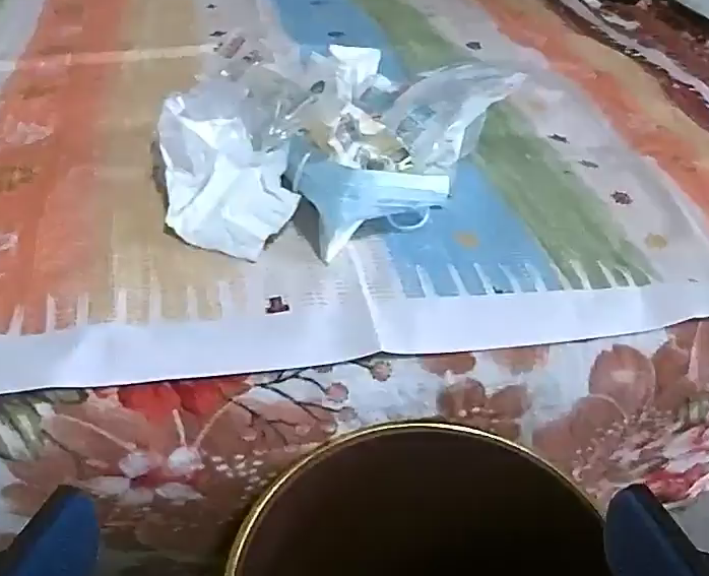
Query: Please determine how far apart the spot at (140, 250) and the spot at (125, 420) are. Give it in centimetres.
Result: 11.9
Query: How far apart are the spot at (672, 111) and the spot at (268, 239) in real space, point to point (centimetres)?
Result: 61.0
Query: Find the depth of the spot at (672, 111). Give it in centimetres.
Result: 72.9
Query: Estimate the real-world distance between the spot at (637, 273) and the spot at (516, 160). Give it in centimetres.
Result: 16.2
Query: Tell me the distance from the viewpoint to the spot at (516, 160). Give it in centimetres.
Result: 55.4
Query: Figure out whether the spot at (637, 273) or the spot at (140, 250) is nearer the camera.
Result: spot at (140, 250)
